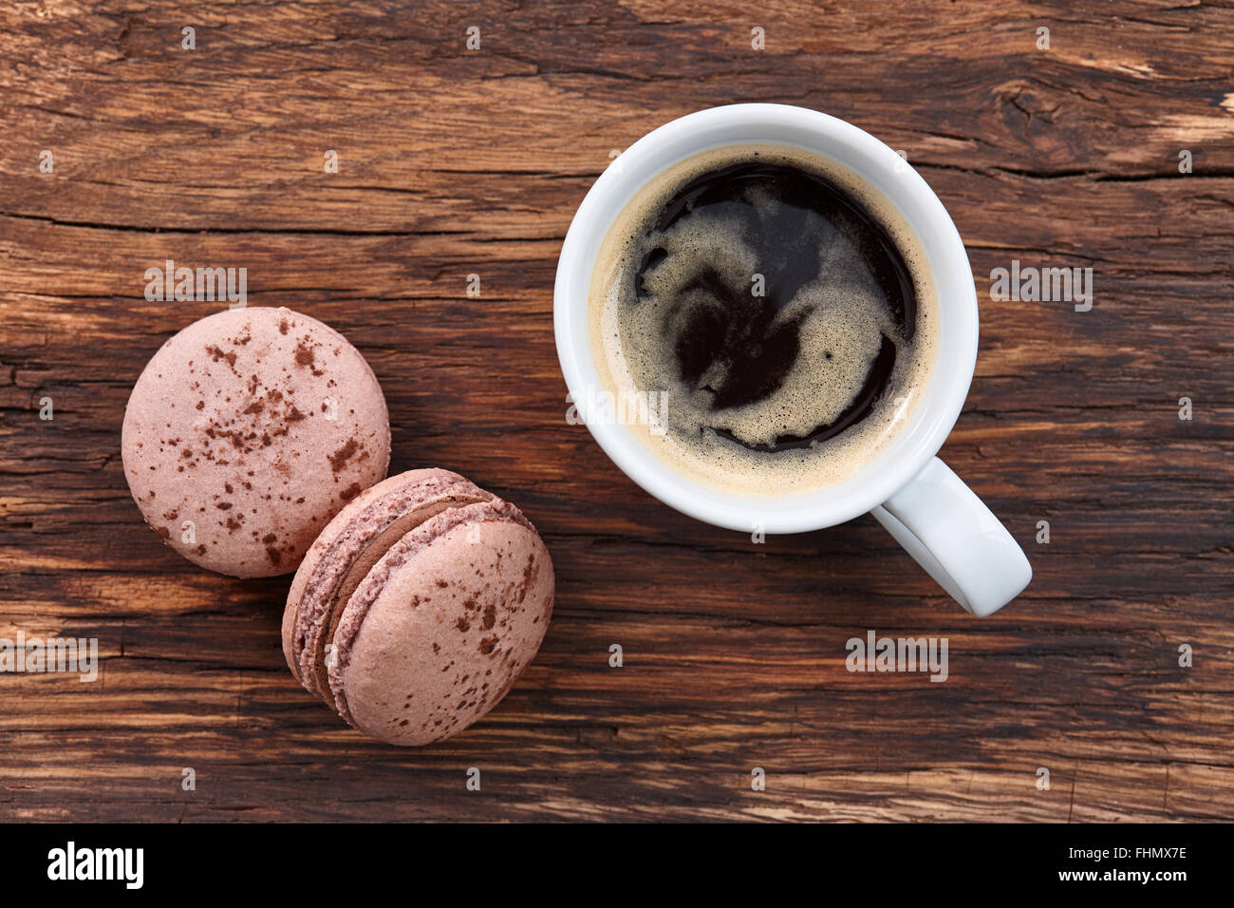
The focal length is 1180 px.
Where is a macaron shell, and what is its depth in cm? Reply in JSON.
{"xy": [252, 439], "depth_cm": 20.5}
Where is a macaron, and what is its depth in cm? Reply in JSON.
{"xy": [419, 605], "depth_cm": 19.8}
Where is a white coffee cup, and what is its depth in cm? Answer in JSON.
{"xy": [926, 426], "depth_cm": 18.6}
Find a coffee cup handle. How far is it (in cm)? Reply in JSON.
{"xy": [957, 539], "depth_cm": 18.5}
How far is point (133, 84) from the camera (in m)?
0.225
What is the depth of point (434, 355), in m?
0.225
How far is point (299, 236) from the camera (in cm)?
22.5
